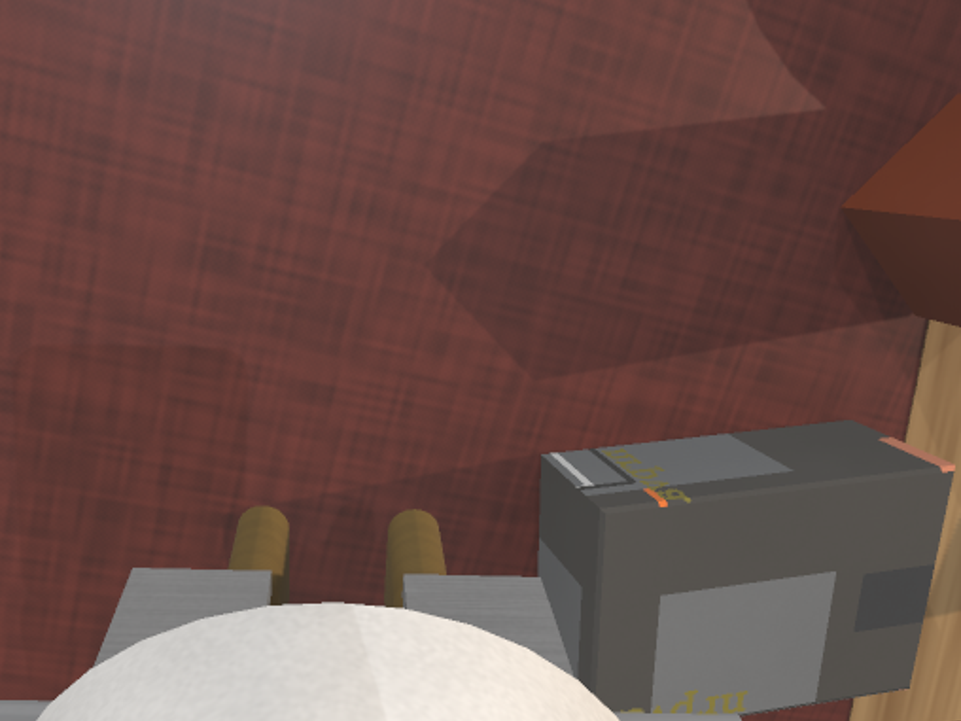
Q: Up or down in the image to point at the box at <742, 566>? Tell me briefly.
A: Down, toward the box at <742, 566>.
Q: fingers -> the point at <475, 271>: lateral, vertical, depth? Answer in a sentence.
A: Travel 26mm right, 33mm up and 47mm forward.
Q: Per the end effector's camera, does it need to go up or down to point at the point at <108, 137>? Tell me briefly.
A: Direction: up.
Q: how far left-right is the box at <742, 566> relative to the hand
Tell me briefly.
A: Roughly 75mm right for the box at <742, 566>.
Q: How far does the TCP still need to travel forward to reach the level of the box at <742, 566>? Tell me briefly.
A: Approximately 20mm.
